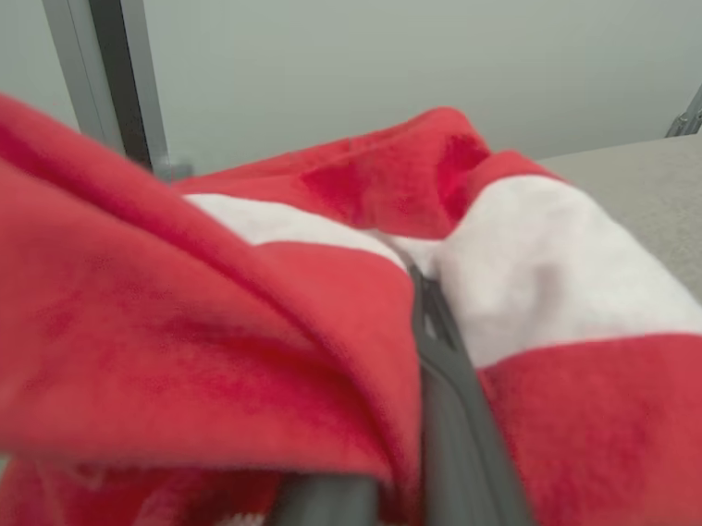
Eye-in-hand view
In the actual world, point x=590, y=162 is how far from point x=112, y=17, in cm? It's about 42.4 cm.
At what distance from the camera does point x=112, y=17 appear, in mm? Around 400 mm.
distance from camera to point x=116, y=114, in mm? 457 mm, roughly.
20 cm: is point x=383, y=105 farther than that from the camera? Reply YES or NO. YES.
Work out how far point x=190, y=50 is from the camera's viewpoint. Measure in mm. The camera is 443 mm from point x=190, y=50.
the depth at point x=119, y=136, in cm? Roughly 47.3 cm.
